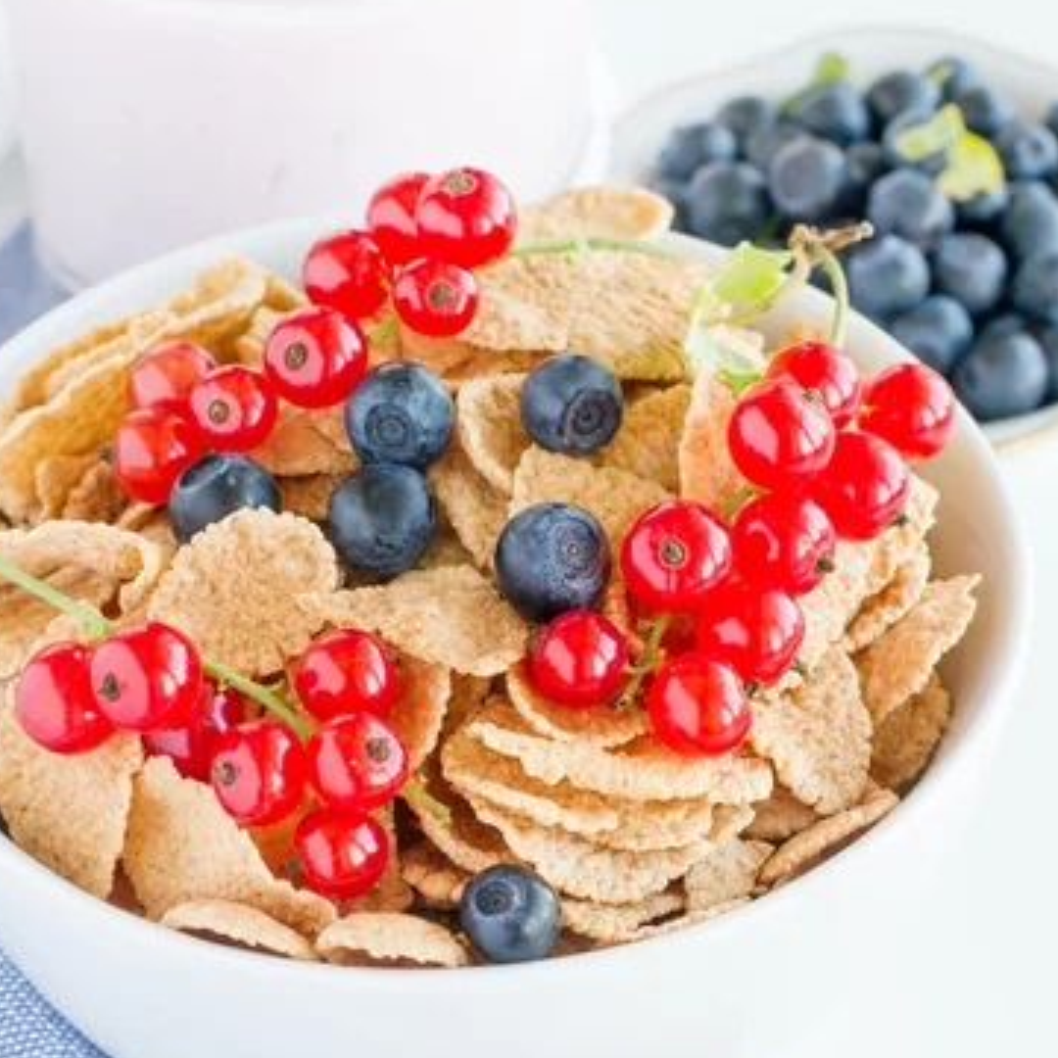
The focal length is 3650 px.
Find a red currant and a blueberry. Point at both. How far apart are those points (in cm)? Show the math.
Red currant: at (60, 700), depth ≈ 40.3 cm
Blueberry: at (551, 559), depth ≈ 40.6 cm
Offset across the image ≈ 5.6 cm
Depth offset = 40.6 - 40.3 = 0.3 cm
Total distance = √(offset across the image² + depth offset²) = √(5.6² + 0.3²) = 5.6 cm
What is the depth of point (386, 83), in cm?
55.1
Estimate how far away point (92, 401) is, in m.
0.440
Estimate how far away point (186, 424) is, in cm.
42.9
